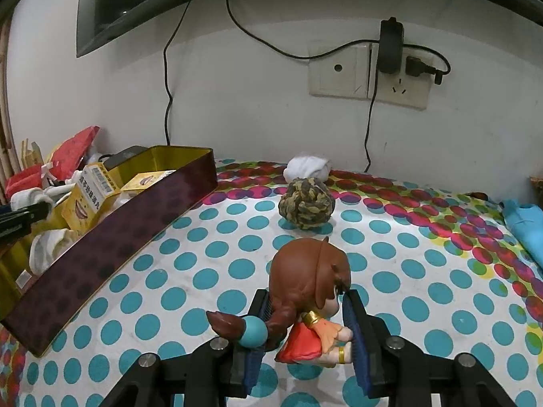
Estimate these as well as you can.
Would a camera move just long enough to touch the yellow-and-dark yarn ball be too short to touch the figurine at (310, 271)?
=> No.
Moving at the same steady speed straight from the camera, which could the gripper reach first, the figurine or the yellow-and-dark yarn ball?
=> The figurine.
